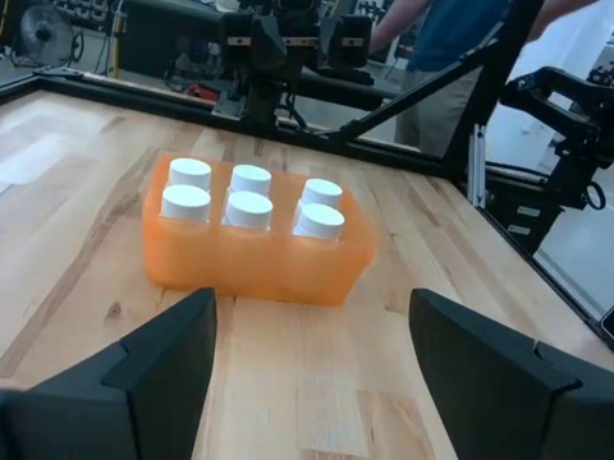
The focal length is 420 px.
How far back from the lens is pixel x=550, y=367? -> approximately 6.7 cm
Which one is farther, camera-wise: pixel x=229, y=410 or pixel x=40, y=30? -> pixel x=40, y=30
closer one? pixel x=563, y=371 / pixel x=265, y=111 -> pixel x=563, y=371
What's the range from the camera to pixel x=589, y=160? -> approximately 80.0 cm
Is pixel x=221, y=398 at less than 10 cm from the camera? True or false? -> false
